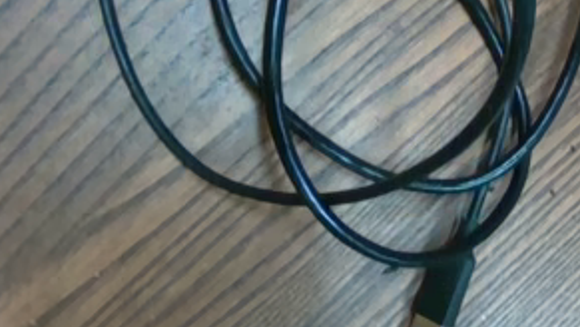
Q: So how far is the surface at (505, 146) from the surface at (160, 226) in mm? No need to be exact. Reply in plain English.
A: About 121 mm, straight-line.
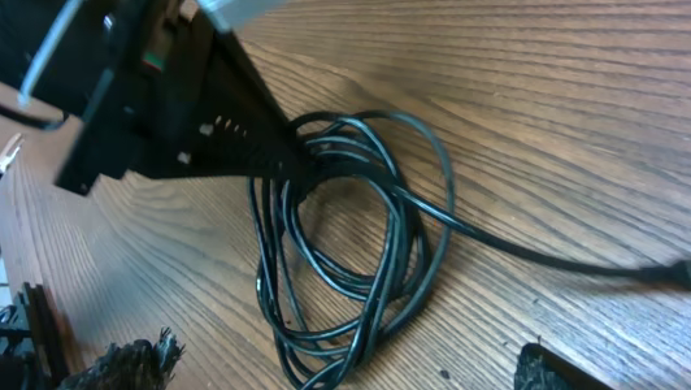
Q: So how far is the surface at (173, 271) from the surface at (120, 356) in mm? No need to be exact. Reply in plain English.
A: About 306 mm, straight-line.
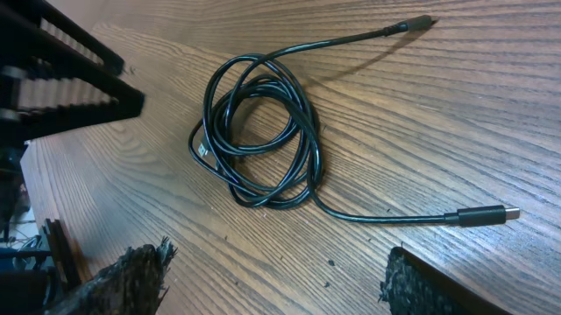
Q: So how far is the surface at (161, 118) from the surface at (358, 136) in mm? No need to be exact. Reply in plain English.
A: About 294 mm, straight-line.
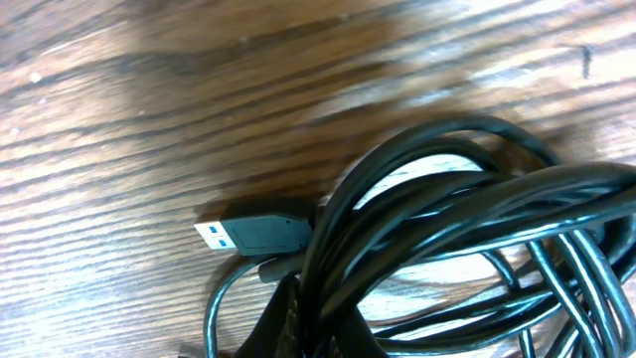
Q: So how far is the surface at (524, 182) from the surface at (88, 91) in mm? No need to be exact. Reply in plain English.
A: About 112 mm, straight-line.
